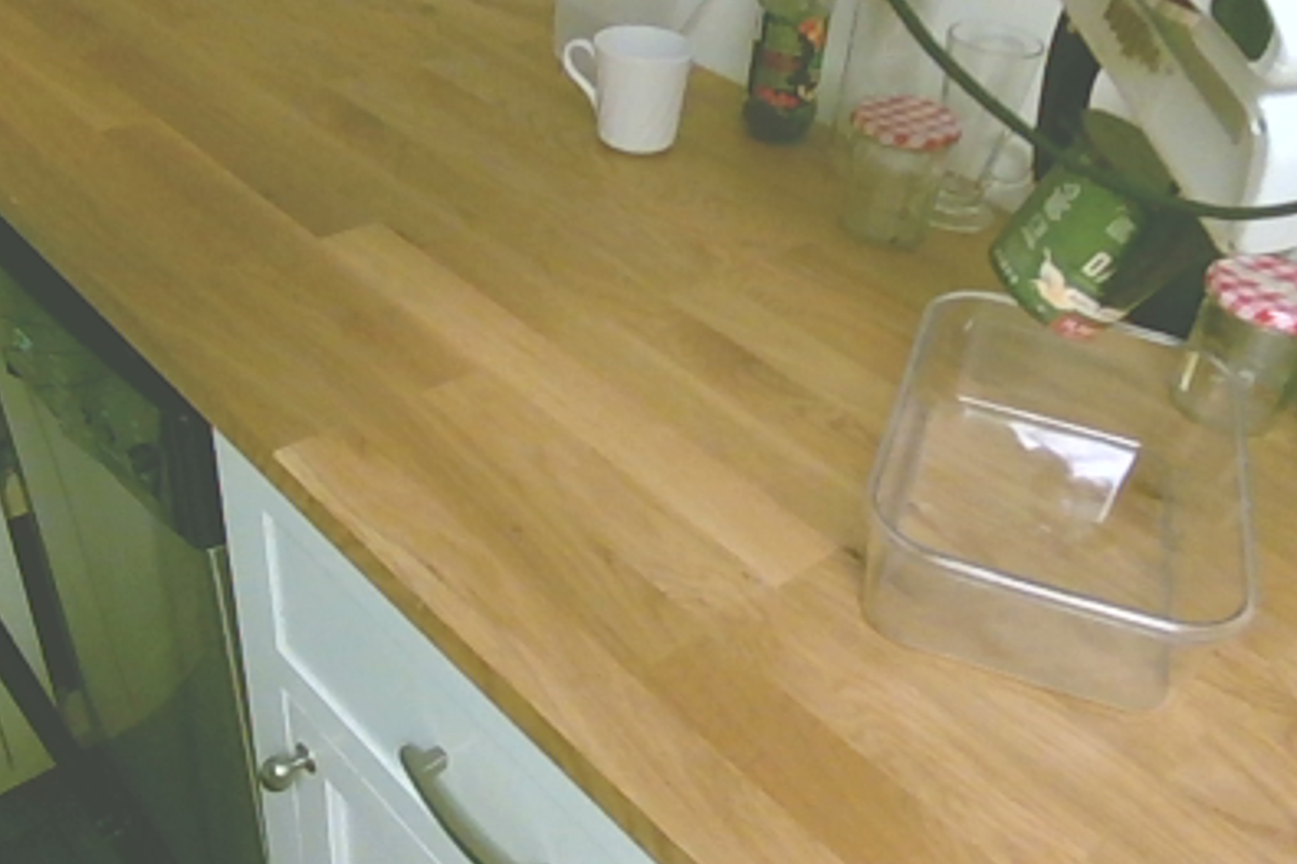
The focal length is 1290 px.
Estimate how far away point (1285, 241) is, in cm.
48.8
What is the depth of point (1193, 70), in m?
0.498
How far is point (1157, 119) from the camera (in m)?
0.527
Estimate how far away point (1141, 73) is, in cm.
53.1
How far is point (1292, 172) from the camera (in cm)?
45.8
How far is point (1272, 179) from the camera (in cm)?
46.2
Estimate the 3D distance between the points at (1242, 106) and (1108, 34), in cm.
8.9
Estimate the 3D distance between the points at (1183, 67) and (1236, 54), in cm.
4.7
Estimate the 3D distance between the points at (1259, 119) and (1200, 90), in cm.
3.7
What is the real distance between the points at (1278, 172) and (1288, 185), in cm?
0.8
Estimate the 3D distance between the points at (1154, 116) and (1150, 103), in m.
0.006
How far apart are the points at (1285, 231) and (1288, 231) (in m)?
0.002
